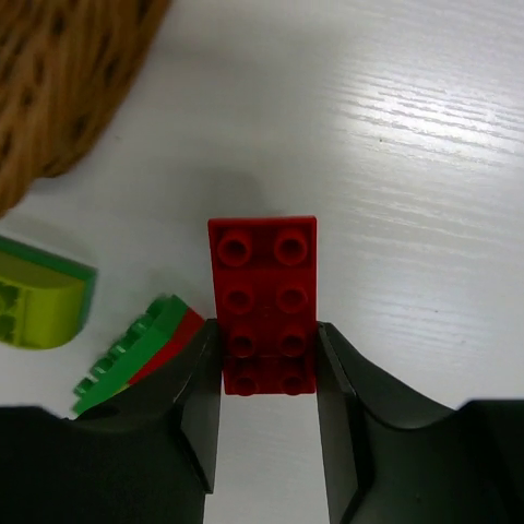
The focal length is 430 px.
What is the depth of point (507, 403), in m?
0.035
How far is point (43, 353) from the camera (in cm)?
22.1
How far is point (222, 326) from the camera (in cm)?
14.0
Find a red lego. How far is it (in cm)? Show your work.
Pixel: (263, 257)
Edge pixels: (217, 307), (316, 305)
Apparent span = sqrt((316 - 217)^2 + (307 - 305)^2) = 99 px
Actual span: about 3.1 cm
Distance from the camera = focal length * actual span / apparent span = 430 * 3.1 / 99 = 13.5 cm
